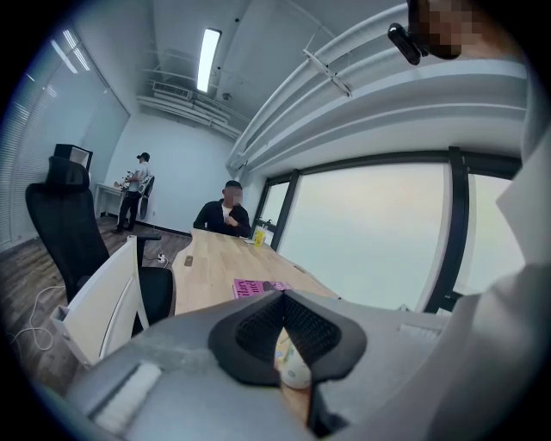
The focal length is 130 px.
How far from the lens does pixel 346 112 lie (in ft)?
2.529

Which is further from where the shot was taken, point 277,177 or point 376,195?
point 277,177

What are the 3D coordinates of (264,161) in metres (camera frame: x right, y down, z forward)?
(-0.224, -1.063, 2.169)

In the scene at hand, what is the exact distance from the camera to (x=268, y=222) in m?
2.079

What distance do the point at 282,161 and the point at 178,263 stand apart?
1544 millimetres

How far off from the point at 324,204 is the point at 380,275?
0.818m

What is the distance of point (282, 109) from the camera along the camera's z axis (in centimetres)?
139.9

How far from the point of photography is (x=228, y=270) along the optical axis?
556 millimetres

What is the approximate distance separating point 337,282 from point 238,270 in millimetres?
817

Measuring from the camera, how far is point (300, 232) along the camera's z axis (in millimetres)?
1481

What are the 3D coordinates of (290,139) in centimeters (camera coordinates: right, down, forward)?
(15.8, -98.3, 141.0)

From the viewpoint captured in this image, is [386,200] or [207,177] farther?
[207,177]

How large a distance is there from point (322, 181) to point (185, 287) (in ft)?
4.749

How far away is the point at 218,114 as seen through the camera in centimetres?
226.1

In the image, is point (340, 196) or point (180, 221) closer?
point (340, 196)

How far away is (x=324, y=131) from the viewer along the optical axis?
1.024 m

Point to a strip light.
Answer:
(207, 59)

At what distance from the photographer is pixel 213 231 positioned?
4.252 feet
